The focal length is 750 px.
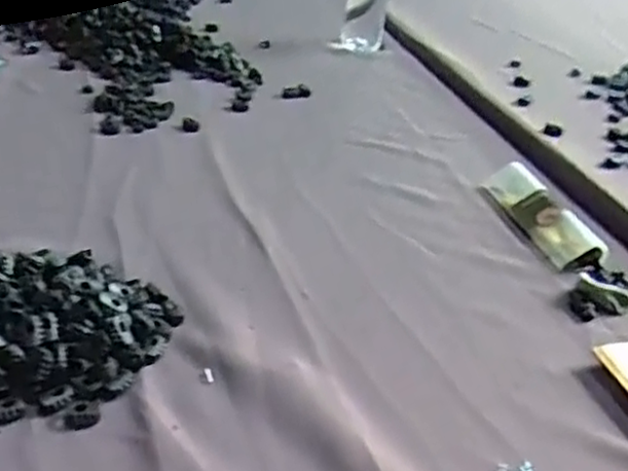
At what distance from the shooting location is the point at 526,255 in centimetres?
70.5

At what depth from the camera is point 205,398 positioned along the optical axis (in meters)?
0.50

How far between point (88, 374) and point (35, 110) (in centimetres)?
47.9

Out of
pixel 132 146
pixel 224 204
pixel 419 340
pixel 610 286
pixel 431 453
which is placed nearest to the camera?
pixel 431 453

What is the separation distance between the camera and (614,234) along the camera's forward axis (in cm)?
74.0

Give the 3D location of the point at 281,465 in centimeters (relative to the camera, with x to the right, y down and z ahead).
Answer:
(-2.0, 14.1, 46.1)

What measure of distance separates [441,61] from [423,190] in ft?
1.26

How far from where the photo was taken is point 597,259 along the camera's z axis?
0.68 meters

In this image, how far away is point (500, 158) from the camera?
85.1 cm

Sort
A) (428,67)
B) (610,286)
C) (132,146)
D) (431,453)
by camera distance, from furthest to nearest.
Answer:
(428,67), (132,146), (610,286), (431,453)

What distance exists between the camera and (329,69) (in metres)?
1.07

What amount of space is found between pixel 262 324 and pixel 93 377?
13.9 cm

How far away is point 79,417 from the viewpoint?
47.1 centimetres

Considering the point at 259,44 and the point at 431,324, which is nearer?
the point at 431,324

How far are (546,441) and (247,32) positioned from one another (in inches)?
34.08

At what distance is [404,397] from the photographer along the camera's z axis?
515 millimetres

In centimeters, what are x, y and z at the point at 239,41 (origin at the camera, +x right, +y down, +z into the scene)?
(-11.4, -29.9, 115.2)

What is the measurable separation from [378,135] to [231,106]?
186 millimetres

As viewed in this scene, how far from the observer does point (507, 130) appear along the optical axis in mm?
912

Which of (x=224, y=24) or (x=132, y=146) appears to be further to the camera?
(x=224, y=24)

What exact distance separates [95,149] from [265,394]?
0.40 metres

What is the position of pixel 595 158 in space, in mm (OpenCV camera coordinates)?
(317, -86, 868)
